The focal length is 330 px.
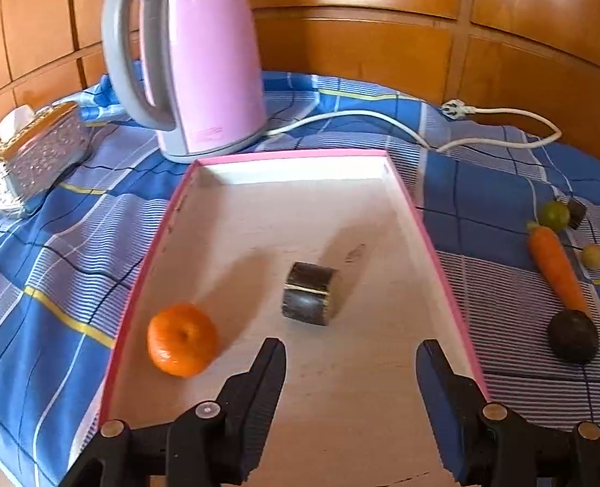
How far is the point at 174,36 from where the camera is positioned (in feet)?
0.88

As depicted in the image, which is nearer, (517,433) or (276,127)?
(517,433)

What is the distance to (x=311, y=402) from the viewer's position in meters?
0.16

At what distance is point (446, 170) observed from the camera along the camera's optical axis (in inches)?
12.50

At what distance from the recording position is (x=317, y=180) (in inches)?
12.29

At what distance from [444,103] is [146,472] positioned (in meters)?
0.55

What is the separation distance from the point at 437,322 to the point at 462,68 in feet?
1.39

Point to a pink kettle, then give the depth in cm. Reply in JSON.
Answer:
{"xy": [201, 55], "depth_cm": 28.9}

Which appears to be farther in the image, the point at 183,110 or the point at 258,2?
the point at 258,2

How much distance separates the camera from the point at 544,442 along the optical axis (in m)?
0.05

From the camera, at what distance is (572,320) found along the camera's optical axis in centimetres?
16.4

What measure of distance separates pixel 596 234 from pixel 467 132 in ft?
0.74

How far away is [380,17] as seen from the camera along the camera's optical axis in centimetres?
40.0

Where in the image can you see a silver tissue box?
[32, 158]

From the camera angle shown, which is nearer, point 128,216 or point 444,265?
point 444,265

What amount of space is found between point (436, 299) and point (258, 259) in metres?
0.13

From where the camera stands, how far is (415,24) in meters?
0.39

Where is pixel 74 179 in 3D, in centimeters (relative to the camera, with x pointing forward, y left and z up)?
(39.2, 32.7, 9.3)

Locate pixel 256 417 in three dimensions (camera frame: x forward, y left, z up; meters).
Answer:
(0.082, 0.013, -0.047)

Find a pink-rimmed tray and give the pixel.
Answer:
[429, 234]
